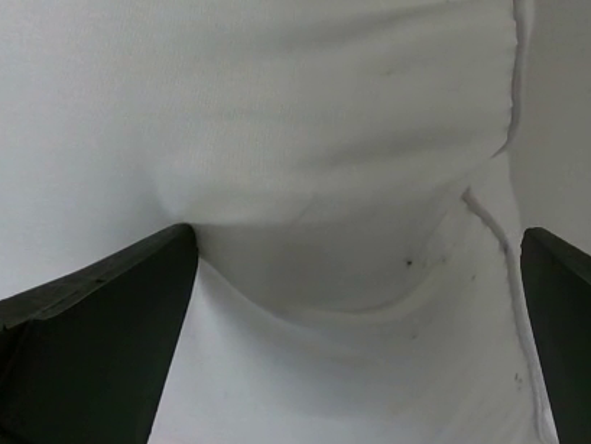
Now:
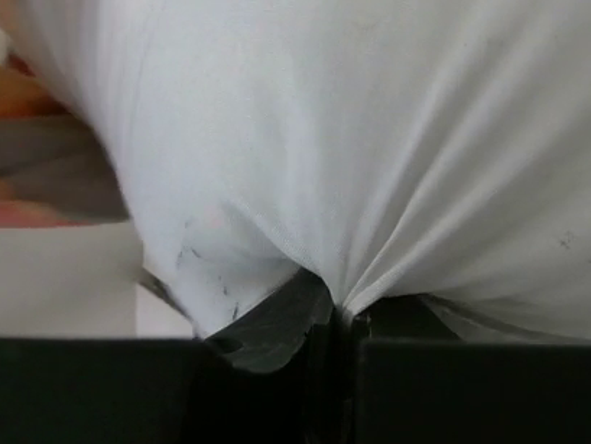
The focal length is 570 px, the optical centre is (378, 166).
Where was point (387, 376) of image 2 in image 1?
on the gripper
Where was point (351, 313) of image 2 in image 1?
on the gripper
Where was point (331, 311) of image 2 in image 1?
on the gripper
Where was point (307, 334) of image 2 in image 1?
on the gripper
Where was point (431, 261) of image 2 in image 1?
moved
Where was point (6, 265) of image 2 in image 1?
out of view
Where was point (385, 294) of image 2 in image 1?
on the gripper
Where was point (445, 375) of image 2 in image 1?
on the gripper
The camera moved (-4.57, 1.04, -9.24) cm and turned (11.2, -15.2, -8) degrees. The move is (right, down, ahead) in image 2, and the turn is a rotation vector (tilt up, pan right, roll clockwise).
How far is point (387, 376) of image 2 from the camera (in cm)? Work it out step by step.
Same point in image 1: it moves with the camera, so can't triangulate
Depth by eye ≈ 3.2 cm
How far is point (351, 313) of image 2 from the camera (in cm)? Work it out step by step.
Same point in image 1: it moves with the camera, so can't triangulate
Depth by eye ≈ 8.9 cm
